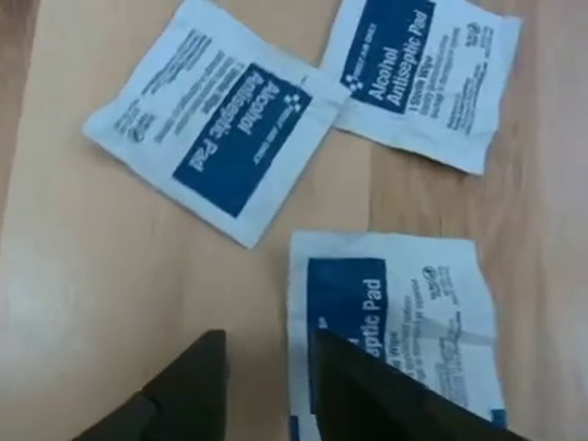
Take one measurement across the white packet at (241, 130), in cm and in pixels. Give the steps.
True span ~ 4.8 cm
Edges: (140, 64), (301, 170)
Span in pixels = sqrt((301 - 140)**2 + (170 - 64)**2) = 193 px
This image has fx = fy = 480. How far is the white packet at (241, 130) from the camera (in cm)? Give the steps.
Depth = focal length * true span / span in pixels = 480 * 4.8 / 193 = 11.9 cm
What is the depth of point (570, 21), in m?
0.133
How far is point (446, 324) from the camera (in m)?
0.117
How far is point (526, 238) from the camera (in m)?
0.123
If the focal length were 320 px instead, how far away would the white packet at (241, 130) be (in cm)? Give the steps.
Depth = focal length * true span / span in pixels = 320 * 4.8 / 193 = 8.0 cm
